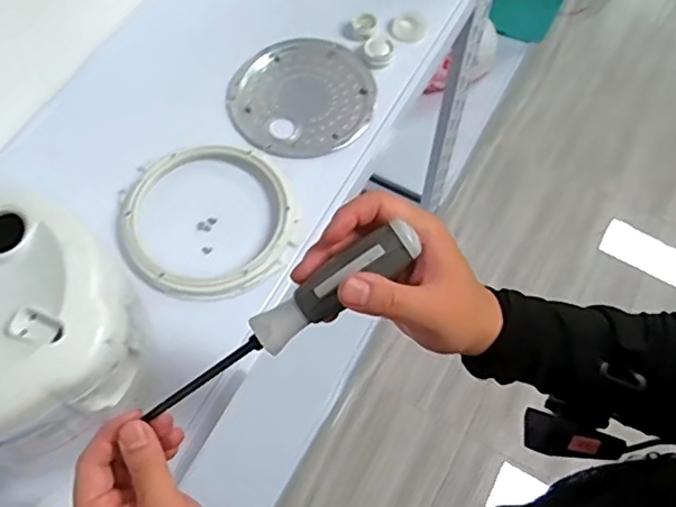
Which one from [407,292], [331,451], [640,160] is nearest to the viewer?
[407,292]

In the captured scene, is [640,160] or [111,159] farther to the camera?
[640,160]

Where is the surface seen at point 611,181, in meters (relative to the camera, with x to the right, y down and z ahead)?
(0.833, -0.221, 1.948)

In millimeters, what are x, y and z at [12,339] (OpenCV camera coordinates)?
(-234, 62, 460)

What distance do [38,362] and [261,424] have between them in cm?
114.6

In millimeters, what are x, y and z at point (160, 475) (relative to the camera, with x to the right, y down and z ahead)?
(-108, 135, 389)

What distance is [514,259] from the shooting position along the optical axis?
6.762 ft

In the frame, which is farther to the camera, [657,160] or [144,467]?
[657,160]

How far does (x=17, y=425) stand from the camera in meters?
0.466

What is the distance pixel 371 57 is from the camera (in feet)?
2.746

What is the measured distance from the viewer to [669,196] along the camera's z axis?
196.8 centimetres

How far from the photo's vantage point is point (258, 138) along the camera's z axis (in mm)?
796

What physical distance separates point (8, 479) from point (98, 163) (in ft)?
2.332

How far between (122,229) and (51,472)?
261mm

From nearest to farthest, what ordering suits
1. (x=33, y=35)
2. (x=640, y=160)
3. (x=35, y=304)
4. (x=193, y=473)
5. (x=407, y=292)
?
(x=407, y=292)
(x=35, y=304)
(x=33, y=35)
(x=193, y=473)
(x=640, y=160)

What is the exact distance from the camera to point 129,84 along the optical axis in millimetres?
1165

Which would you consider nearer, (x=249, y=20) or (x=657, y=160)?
(x=249, y=20)

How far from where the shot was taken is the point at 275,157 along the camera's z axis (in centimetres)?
77.6

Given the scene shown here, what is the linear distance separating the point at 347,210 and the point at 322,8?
789mm

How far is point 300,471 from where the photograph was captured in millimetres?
1579

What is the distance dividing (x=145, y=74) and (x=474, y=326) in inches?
37.83

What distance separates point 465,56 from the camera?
1115 millimetres

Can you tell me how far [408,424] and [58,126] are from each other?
106.7cm
